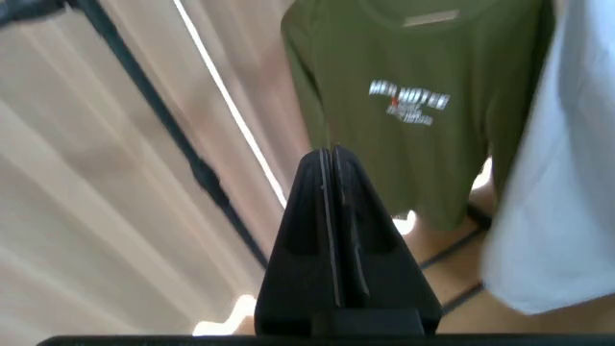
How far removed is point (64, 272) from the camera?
83.1cm

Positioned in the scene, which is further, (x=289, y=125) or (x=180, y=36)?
(x=289, y=125)

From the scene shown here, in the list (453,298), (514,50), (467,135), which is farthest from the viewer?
(453,298)

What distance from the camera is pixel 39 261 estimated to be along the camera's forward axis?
0.786 meters

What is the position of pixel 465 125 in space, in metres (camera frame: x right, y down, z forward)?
(0.295, -0.085, 0.566)

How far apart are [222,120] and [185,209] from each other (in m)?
0.283

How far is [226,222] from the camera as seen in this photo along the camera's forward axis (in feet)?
3.085

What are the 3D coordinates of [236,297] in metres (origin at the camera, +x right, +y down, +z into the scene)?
(-0.257, 0.479, 1.178)

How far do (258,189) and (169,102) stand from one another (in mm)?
351

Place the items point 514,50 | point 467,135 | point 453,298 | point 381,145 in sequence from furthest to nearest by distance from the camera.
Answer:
point 453,298 → point 381,145 → point 467,135 → point 514,50

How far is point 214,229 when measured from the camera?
94.5 centimetres

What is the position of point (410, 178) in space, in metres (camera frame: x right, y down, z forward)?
(0.254, 0.015, 0.742)

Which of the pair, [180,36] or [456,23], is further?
[180,36]

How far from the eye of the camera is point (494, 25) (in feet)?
1.475

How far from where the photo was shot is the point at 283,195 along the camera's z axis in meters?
0.984

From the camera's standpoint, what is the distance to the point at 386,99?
638mm

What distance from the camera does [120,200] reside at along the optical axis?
79.0 cm

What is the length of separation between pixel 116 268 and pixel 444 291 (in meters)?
1.015

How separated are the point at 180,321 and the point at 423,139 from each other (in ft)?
3.403

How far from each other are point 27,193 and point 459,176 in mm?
948

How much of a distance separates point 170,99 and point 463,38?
597mm

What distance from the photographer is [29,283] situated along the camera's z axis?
80.6 centimetres

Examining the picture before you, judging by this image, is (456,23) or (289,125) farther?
(289,125)
